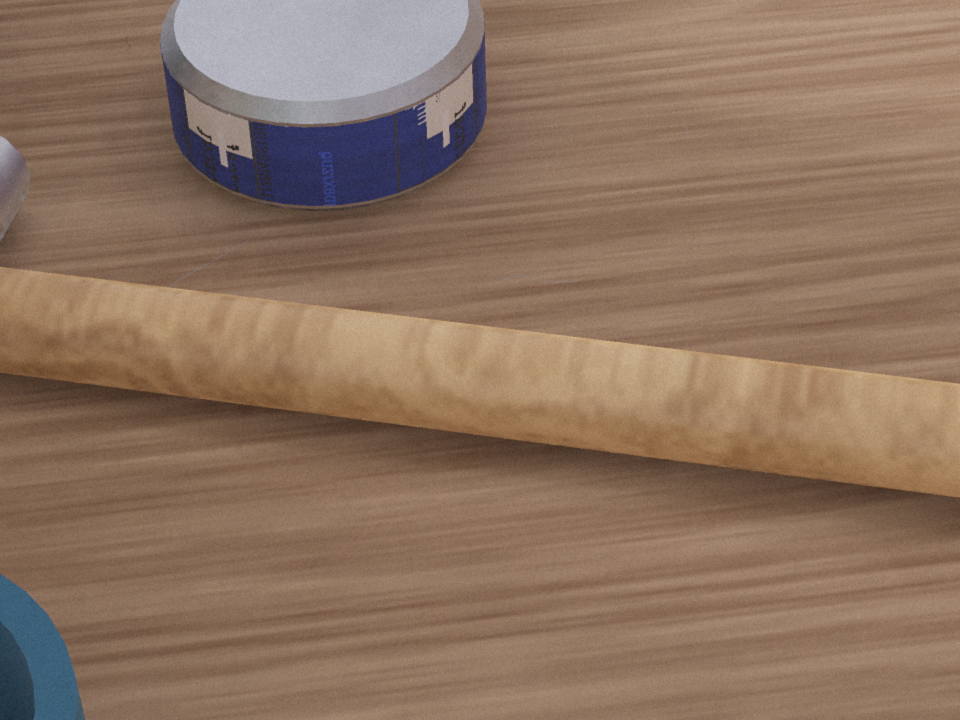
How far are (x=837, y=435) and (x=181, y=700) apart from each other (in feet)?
0.497

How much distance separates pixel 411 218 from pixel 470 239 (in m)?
0.018

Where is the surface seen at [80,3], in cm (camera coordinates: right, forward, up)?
(-11.7, 65.4, 10.4)

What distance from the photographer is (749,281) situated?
1.823 ft

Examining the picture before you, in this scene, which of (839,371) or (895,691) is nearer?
(895,691)

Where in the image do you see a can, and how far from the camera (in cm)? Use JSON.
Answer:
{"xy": [324, 95], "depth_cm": 55.8}

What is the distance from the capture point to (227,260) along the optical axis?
566 mm

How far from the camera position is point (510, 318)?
0.548 m

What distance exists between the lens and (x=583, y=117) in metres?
0.607

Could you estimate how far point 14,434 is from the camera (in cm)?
52.2

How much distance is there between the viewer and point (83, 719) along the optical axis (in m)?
0.411

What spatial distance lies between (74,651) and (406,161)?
164 millimetres

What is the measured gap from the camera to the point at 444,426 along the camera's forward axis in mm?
508

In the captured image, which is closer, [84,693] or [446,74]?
[84,693]

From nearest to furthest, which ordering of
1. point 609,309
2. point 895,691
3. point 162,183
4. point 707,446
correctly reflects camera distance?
point 895,691 → point 707,446 → point 609,309 → point 162,183

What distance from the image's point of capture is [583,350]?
501mm

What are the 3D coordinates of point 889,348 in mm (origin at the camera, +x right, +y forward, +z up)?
(98, 536, 3)

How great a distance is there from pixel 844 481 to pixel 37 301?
18.9 cm
